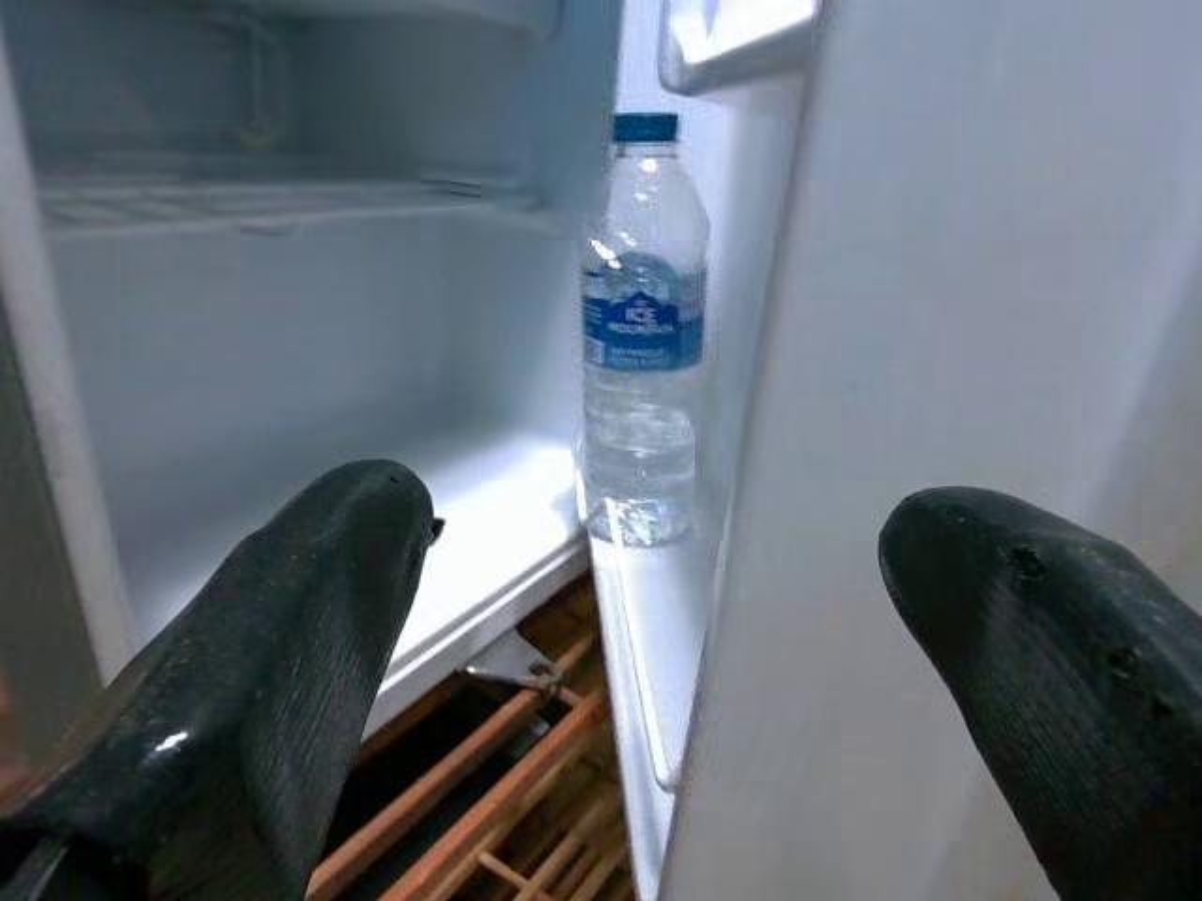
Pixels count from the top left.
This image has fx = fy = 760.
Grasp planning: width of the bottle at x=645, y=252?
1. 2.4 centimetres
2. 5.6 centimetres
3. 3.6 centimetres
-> 2
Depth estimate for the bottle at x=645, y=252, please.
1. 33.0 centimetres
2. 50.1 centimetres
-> 1
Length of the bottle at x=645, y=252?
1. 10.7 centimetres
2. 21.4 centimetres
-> 2
